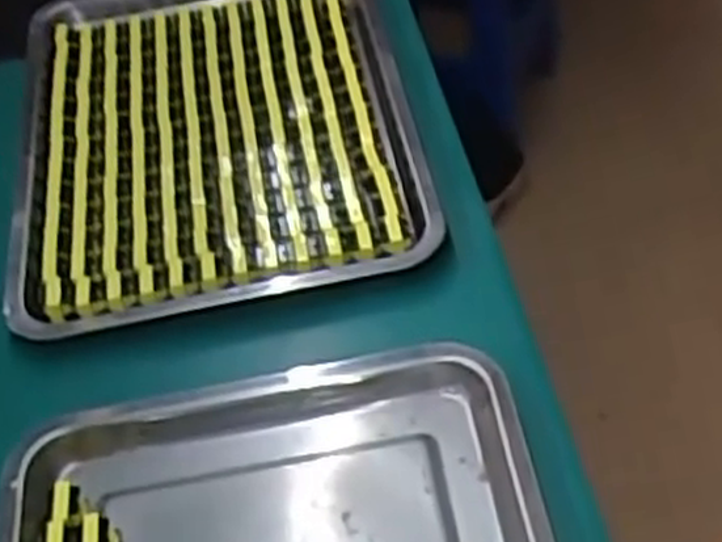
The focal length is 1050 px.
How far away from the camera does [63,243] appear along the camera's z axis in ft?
2.420

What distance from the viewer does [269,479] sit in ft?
1.982

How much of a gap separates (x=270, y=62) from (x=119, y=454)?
380 mm

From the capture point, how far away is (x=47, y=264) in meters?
0.725

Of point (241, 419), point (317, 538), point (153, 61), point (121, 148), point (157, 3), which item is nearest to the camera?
point (317, 538)

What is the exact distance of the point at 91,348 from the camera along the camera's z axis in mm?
701

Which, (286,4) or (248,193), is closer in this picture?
(248,193)

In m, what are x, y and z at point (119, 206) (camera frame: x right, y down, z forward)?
(-0.174, -0.046, 0.760)

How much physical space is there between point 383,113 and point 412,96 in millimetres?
64

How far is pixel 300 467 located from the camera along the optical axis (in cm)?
60.0

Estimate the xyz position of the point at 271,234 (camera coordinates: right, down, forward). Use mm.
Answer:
(-61, -25, 720)

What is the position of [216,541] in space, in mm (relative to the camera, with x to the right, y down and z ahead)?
(-80, 150, 585)

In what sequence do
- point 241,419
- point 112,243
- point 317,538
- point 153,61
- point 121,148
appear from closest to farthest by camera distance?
point 317,538, point 241,419, point 112,243, point 121,148, point 153,61

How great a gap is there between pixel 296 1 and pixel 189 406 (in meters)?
0.440

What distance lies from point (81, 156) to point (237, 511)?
335mm

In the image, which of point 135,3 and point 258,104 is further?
point 135,3

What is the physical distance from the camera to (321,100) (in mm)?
820

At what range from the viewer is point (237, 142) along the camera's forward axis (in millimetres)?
799

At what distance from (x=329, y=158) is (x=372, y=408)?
214 mm

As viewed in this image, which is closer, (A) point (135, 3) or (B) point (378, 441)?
(B) point (378, 441)

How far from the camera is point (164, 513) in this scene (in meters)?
0.602

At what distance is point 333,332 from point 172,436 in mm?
143

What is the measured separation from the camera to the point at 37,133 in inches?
34.24
